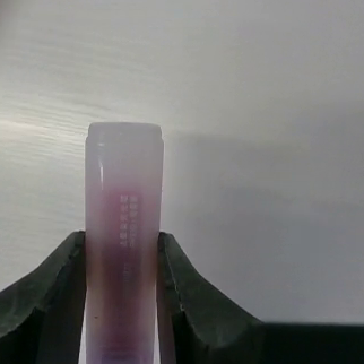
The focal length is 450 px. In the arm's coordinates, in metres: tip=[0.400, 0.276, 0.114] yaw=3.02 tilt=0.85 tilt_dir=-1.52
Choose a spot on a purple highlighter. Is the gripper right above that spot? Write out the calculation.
Purple highlighter: at (123, 259)
Where the gripper would land: (121, 243)
Error right in the image ≈ 0.003 m
Error up in the image ≈ -0.004 m
Image right, in the arm's axes = (cos(yaw), sin(yaw)) = (cos(3.02), sin(3.02)) = (-0.993, 0.121)
Image up, in the arm's axes = (-sin(yaw), cos(yaw)) = (-0.121, -0.993)
Move = error right * image right + error up * image up = 0.003 * (-0.993, 0.121) + (-0.004) * (-0.121, -0.993) = (-0.002, 0.004) m
New position = tip + move = (0.400, 0.276) + (-0.002, 0.004) = (0.398, 0.280) m
Length of the move = sqrt((-0.002)^2 + 0.004^2) = 0.004 m
Lined up (within 0.02 m)? 0.004 < 0.02, so yes
